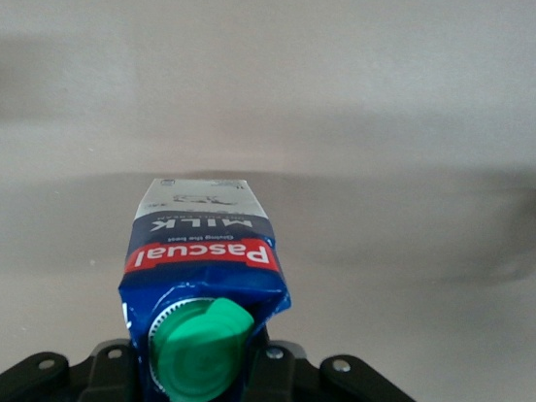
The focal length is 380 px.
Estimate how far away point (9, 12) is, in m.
0.33
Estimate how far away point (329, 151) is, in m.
0.38
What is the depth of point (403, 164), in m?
0.39
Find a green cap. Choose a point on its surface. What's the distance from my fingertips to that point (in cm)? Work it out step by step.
Where the fingertips would meet: at (204, 338), depth ≈ 16.4 cm
Green cap: at (201, 349), depth ≈ 11.8 cm
Ahead = object depth - fingertip depth = 11.8 - 16.4 = -4.6 cm
Right of the fingertips ≈ 0.2 cm
Down from the fingertips ≈ -1.4 cm
Distance = sqrt(ahead^2 + right^2 + down^2) = sqrt((-4.6)^2 + 0.2^2 + (-1.4)^2) = 4.8 cm
